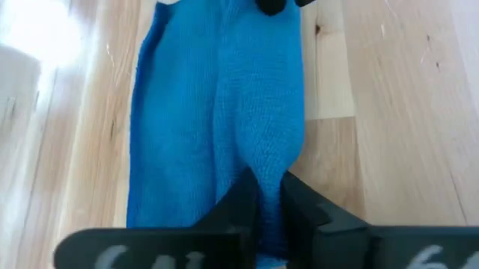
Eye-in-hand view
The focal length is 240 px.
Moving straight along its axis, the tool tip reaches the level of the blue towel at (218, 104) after 1.3 cm.
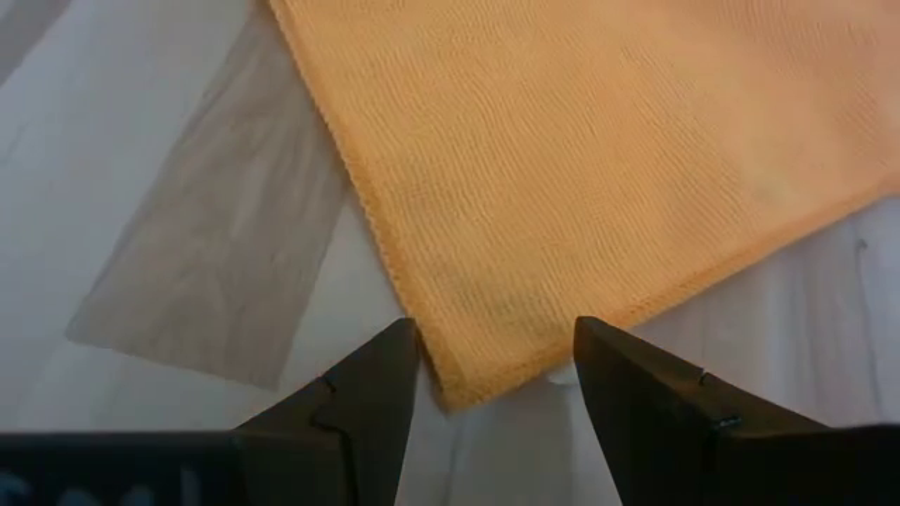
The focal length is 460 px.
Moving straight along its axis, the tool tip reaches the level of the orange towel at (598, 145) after 4.3 cm.
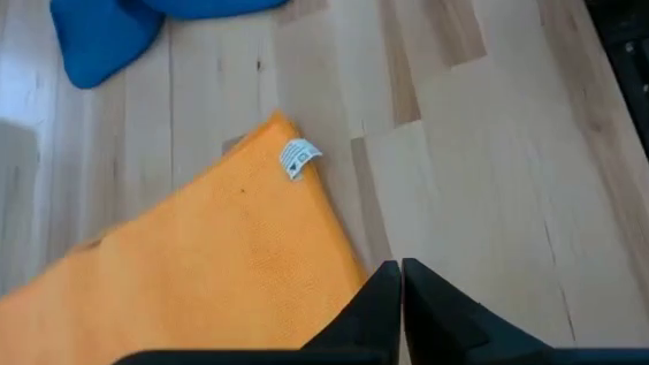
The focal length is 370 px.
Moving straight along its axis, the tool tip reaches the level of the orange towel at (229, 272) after 11.9 cm.
